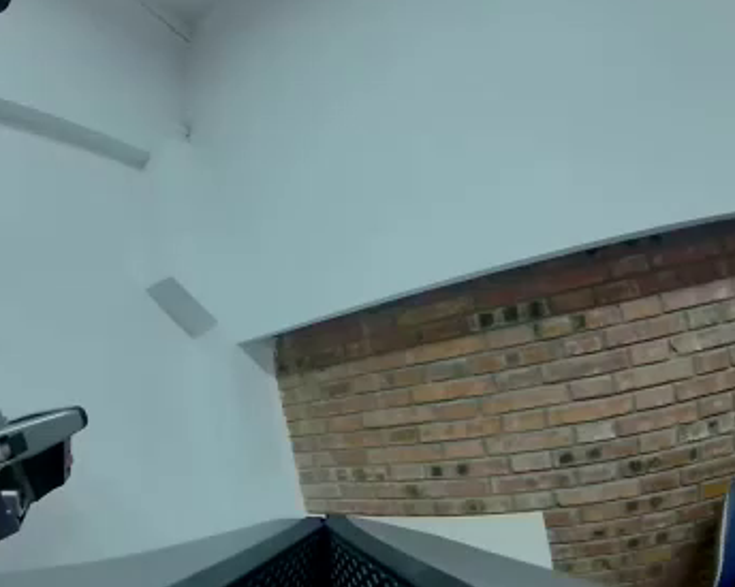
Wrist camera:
pixel (77, 180) farther than the table at (501, 538) by: 5.9 inches.
range to pixel (101, 408): 26.0 inches.
sensor-to-pixel (101, 141) distance: 34.3 inches.
